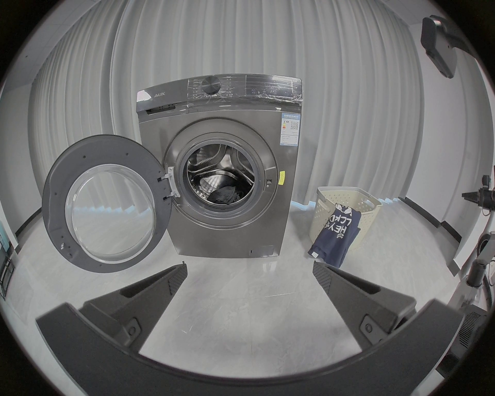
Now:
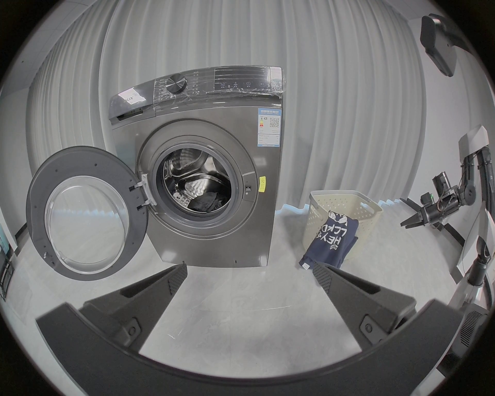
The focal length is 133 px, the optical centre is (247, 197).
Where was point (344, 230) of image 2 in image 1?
[349, 220]
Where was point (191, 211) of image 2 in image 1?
[212, 203]
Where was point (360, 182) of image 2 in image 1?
[360, 181]
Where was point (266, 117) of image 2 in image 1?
[288, 120]
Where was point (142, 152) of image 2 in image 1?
[171, 146]
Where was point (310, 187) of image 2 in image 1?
[314, 184]
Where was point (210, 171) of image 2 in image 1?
[225, 167]
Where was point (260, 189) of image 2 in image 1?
[279, 182]
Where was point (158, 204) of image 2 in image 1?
[181, 196]
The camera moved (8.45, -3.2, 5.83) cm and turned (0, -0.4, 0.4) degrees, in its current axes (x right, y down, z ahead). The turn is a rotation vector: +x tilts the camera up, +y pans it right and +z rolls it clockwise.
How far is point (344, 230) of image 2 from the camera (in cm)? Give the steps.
Same point in image 1: (349, 220)
Lens distortion: too large to triangulate
Estimated depth ≈ 46.5 cm
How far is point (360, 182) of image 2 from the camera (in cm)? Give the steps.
Same point in image 1: (360, 181)
Lens distortion: too large to triangulate
Estimated depth ≈ 104.4 cm
